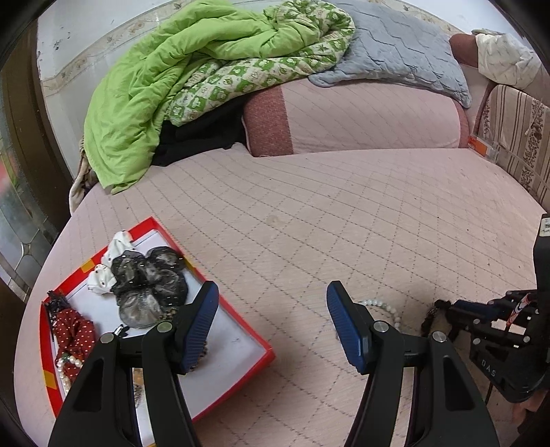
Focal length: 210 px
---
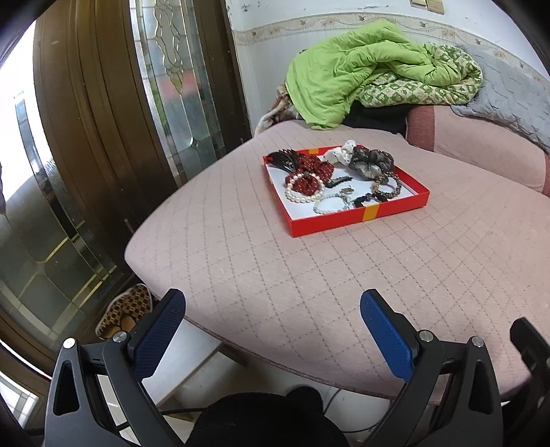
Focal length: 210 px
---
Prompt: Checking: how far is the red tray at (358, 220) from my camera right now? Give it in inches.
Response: 11.7

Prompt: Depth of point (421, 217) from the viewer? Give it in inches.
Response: 11.8

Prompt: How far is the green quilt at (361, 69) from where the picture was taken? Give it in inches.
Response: 22.7

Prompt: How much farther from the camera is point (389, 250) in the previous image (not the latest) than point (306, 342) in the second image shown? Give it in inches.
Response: 1.4

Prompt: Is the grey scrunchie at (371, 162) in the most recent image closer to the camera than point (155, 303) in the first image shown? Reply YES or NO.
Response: NO

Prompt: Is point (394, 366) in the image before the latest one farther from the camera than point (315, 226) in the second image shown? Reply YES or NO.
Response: NO

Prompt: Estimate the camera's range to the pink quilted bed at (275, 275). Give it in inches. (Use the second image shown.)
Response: 10.1

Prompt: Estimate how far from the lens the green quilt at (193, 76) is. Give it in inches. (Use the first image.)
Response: 16.5

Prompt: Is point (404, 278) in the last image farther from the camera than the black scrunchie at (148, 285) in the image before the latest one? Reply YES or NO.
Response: YES

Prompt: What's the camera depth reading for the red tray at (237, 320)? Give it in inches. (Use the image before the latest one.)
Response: 6.5

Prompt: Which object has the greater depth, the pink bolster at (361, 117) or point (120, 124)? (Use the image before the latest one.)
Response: pink bolster at (361, 117)

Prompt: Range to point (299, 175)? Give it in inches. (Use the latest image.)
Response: 14.8

